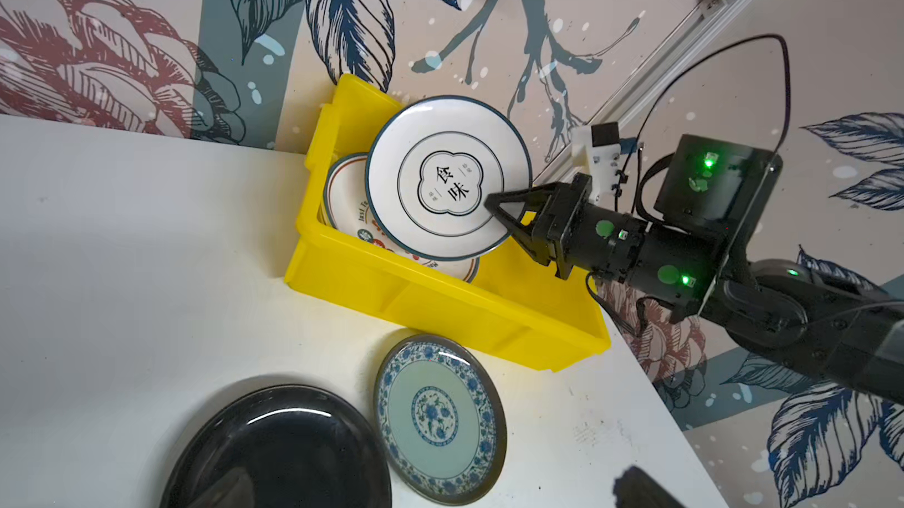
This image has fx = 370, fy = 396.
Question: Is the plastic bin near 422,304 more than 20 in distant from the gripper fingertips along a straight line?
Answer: no

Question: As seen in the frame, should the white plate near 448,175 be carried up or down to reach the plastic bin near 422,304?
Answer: down

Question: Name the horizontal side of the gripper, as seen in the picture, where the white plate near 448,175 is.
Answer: right

